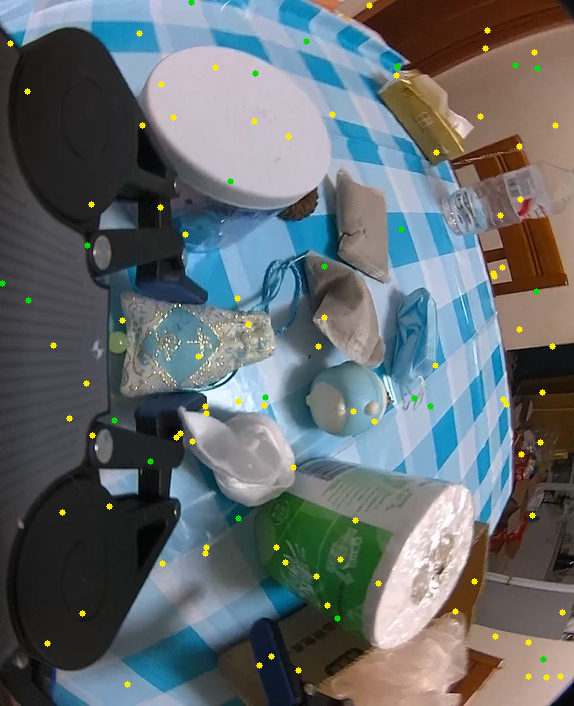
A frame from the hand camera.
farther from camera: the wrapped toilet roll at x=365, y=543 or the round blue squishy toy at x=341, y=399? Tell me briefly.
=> The round blue squishy toy, it's more distant.
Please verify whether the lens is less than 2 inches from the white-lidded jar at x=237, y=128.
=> no
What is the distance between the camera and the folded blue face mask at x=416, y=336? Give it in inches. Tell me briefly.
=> Close to 9.8 inches.
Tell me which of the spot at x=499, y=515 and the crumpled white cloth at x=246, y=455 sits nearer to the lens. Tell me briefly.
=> The crumpled white cloth at x=246, y=455, I think.
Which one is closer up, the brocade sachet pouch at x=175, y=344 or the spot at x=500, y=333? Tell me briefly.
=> The brocade sachet pouch at x=175, y=344.
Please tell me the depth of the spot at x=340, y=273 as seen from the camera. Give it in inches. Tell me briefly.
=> The depth is 7.9 inches.
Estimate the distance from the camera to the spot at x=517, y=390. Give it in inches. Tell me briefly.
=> Somewhere near 112.4 inches.
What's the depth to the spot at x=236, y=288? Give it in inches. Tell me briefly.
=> The depth is 7.3 inches.
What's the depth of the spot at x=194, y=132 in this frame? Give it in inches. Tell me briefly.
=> Somewhere near 4.0 inches.
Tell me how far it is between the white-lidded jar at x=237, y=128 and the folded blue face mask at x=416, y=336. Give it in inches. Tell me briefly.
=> 8.0 inches or so.
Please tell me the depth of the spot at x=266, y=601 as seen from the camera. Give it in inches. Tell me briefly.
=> The spot at x=266, y=601 sits about 6.9 inches away.
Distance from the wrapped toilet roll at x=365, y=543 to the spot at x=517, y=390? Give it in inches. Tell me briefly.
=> Estimated: 147.6 inches.
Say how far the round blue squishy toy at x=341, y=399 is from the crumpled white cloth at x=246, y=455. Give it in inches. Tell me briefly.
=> approx 3.0 inches
